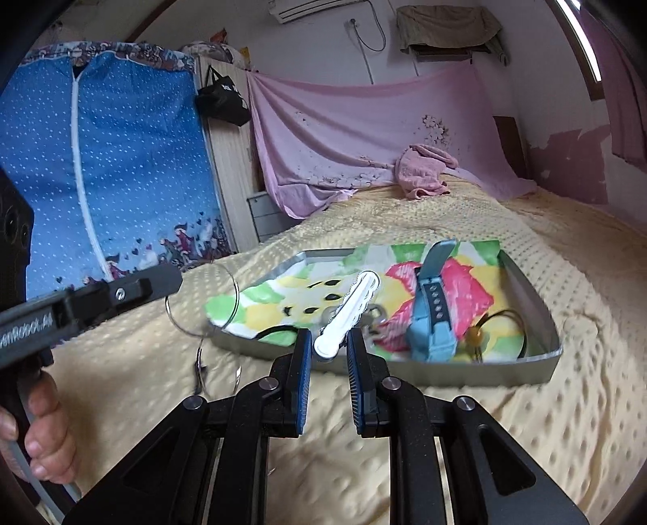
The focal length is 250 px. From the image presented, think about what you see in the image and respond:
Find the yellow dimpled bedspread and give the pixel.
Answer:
(505, 425)

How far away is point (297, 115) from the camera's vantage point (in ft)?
4.910

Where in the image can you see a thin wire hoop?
(203, 303)

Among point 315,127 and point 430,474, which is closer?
point 430,474

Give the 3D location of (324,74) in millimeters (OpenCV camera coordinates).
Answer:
(-3, -1475, 1415)

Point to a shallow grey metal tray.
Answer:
(537, 322)

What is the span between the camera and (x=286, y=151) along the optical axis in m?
1.460

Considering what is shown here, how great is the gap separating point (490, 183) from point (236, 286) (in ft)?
4.690

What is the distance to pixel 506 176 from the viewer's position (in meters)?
1.186

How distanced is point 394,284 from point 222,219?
1195 millimetres

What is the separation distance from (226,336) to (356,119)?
1659 mm

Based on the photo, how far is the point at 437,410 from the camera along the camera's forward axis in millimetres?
65

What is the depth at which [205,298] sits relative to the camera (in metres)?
0.371

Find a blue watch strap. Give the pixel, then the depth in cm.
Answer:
[434, 306], 18.3 cm

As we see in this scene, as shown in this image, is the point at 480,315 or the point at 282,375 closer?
the point at 282,375

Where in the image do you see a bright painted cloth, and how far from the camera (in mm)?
(457, 290), 290 mm

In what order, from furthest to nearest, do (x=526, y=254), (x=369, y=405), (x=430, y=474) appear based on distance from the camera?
(x=526, y=254) > (x=369, y=405) > (x=430, y=474)

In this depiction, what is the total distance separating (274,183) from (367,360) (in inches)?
59.12

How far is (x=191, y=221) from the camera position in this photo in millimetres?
1003

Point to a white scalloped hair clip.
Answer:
[355, 306]

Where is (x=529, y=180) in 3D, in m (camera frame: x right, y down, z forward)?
(1.207, -0.546, 1.019)

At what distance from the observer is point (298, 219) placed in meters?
1.431

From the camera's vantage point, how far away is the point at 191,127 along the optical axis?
0.994m
